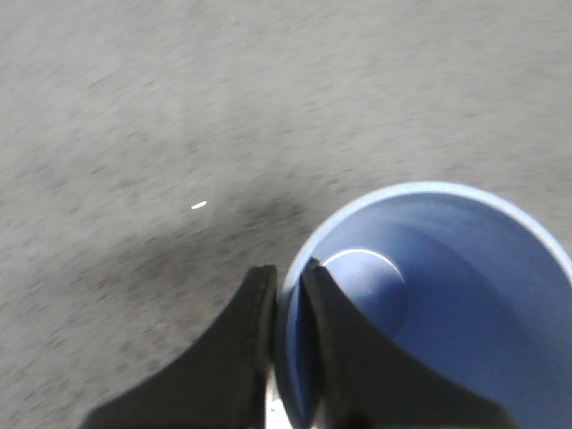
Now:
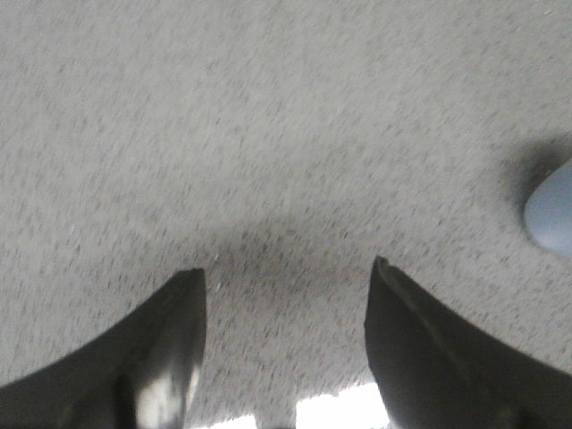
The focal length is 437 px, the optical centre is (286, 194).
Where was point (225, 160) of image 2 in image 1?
[105, 230]
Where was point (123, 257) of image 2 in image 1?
out of view
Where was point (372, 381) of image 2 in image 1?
out of view
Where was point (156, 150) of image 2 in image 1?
out of view
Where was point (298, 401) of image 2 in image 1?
out of view
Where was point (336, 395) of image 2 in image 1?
out of view
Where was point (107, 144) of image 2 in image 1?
out of view
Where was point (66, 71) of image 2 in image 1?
out of view
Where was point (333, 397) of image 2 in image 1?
out of view
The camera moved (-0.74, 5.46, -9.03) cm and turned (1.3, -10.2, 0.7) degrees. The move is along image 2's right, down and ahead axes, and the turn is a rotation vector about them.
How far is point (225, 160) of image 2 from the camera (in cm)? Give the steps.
Same point in image 1: (105, 230)
Lens distortion: small
Corrected for the turn = (105, 230) rotated by (-1.3, 10.2, -0.7) degrees = (191, 239)
Parallax in y = 239 - 160 = 79 px
Pixels from centre = 239 - 194 = 45 px
Depth = (focal length × move down - pixels from centre × move ahead) / parallax = (437 × 5.46 - 45 × (-9.03)) / 79 = (2386.02 - (-406.35)) / 79 = 2792.37 / 79 = 35.3 cm
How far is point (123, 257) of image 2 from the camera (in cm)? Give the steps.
Same point in image 1: out of view, so can't triangulate
Estimated depth ≈ 32.8 cm
